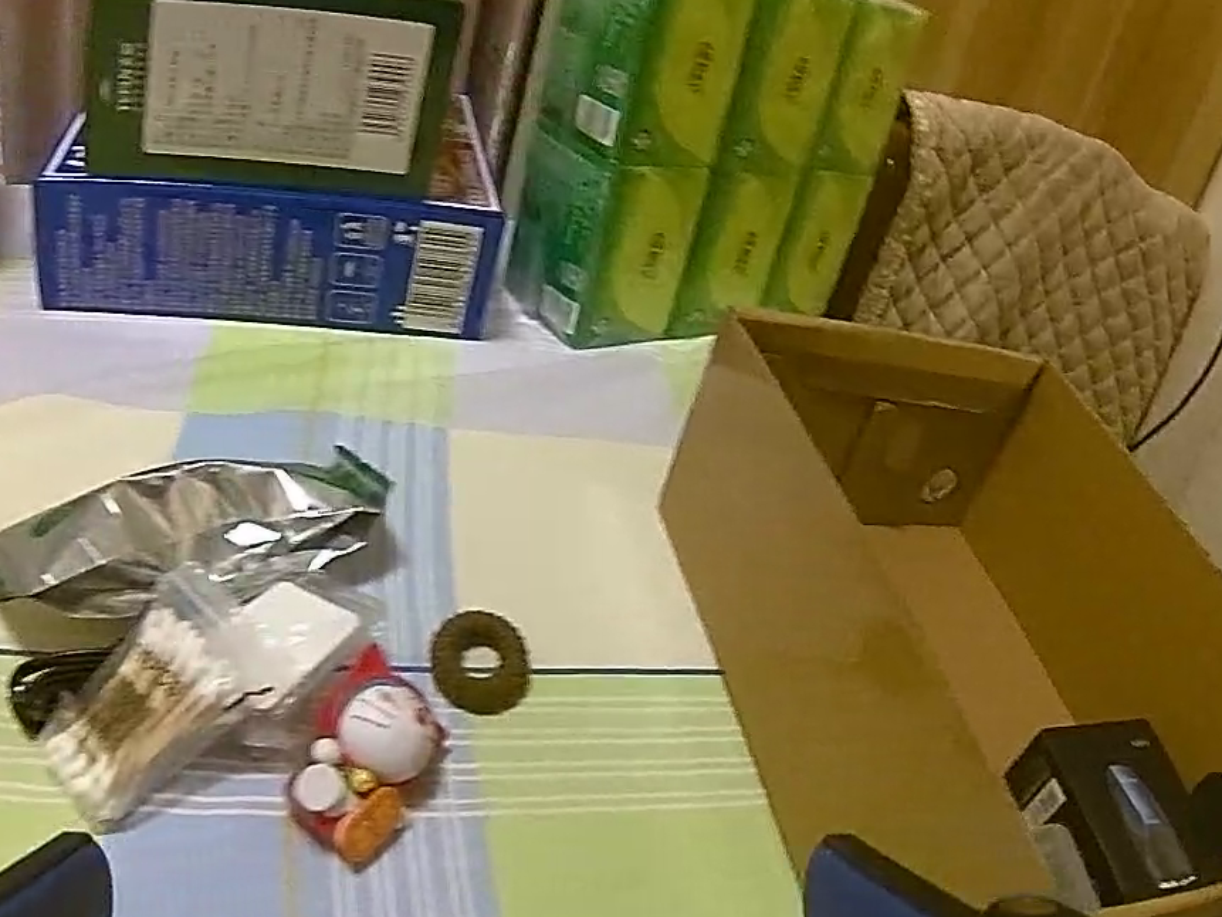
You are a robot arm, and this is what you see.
> In a horizontally flipped print of this photo, which half, right or left, should you tell a friend to check for the toy? Format: JSON
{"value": "right"}
> In a horizontally flipped, selfie-style version of this photo, is the toy on the right or left? Format: JSON
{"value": "right"}
> Which edge of the photo, right or left, is the foil pouch nearer to? Format: JSON
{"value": "left"}
> Bucketing x into two bins where bin 0 is the left half, which does the foil pouch fall in, column 0 or column 1? Format: JSON
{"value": "column 0"}
> What sign is the brown cardboard box @ (926, 562)'s horizontal offset from centre if leftward counts as positive, positive or negative? Format: JSON
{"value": "negative"}
